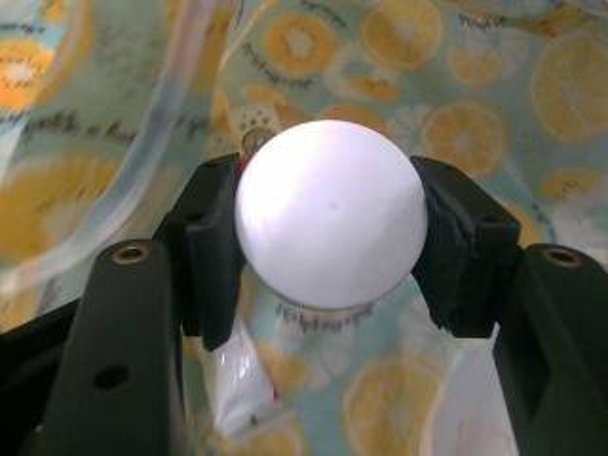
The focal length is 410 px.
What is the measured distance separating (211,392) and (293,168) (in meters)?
0.13

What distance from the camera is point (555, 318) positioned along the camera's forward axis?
0.06m

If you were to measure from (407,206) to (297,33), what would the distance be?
0.705 feet

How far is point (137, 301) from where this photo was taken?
6.3 centimetres

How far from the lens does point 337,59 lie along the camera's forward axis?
25.3 centimetres

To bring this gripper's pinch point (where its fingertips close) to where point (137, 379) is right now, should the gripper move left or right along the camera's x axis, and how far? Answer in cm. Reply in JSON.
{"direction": "left", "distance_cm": 2.3}

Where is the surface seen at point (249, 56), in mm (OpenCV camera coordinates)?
(-33, -104, 249)

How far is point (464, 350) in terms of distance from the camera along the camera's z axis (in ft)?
0.65

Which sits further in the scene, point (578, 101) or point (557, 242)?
point (557, 242)

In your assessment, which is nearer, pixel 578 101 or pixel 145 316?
pixel 145 316

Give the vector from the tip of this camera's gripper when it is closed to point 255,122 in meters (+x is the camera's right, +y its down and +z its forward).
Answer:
(-0.027, -0.049, 0.101)

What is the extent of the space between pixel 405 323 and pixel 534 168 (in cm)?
11.1

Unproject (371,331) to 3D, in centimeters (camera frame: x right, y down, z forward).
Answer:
(3.3, 5.0, 20.1)

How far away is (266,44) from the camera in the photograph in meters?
0.25

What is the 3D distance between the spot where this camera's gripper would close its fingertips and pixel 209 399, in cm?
11.3

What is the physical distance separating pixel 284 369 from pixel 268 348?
12 mm

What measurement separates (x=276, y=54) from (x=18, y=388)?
0.763ft

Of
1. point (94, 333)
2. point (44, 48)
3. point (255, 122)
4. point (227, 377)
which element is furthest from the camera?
point (44, 48)

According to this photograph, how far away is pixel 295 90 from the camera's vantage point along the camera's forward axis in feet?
0.80

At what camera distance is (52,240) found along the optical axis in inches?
7.68

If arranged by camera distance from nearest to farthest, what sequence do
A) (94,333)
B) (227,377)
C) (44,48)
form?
(94,333), (227,377), (44,48)

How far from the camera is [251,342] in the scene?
0.19 meters

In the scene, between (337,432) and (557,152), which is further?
(557,152)

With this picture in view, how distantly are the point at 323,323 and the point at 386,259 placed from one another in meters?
0.13

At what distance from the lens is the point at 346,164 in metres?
0.08

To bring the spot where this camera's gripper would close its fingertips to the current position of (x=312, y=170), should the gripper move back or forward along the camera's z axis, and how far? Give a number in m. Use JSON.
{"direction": "back", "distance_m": 0.029}

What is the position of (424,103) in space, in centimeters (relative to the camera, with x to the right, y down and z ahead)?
(7.1, -7.4, 24.5)
